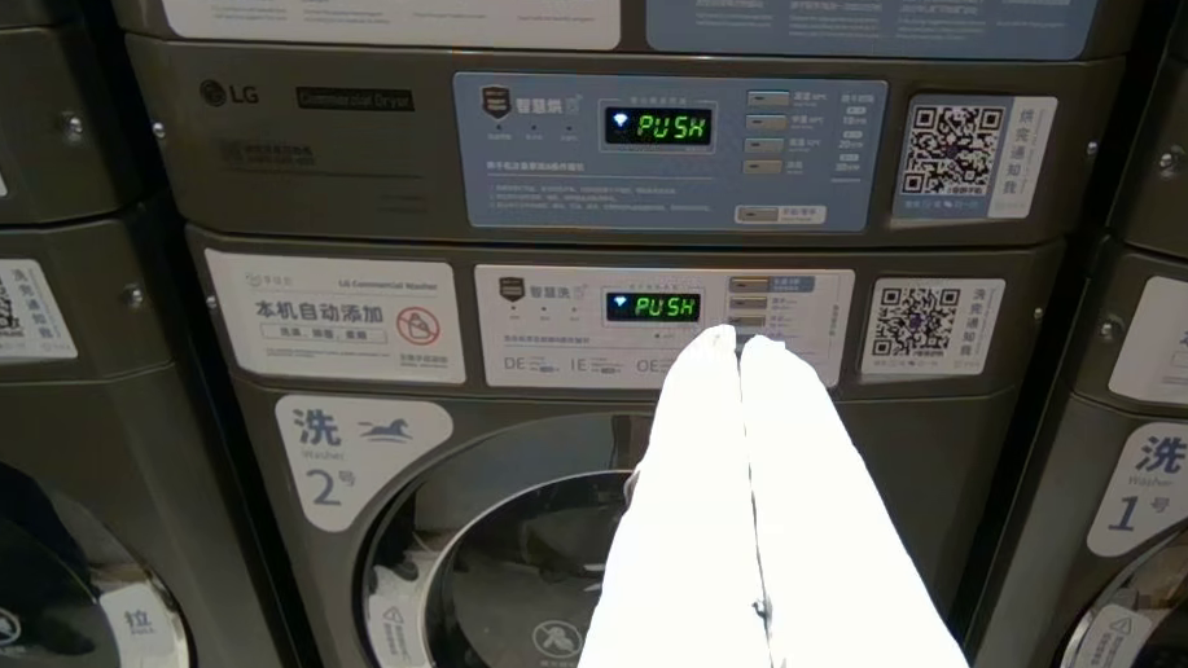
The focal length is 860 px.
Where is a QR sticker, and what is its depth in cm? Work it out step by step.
Location: (945, 168)
Opposite edges: (951, 195), (956, 105)
Apparent size = √((956 - 951)² + (195 - 105)²) = 90 px
Real size ≈ 6.1 cm
Depth = focal length · real size / apparent size = 860 · 6.1 / 90 = 58.3 cm
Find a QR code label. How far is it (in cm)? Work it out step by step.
Location: (933, 315)
Opposite edges: (867, 327), (993, 327)
Apparent size = 993 - 867 = 126 px
Real size ≈ 10.1 cm
Depth = focal length · real size / apparent size = 860 · 10.1 / 126 = 68.9 cm
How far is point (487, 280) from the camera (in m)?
0.626
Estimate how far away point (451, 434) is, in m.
0.709
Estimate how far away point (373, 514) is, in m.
0.767
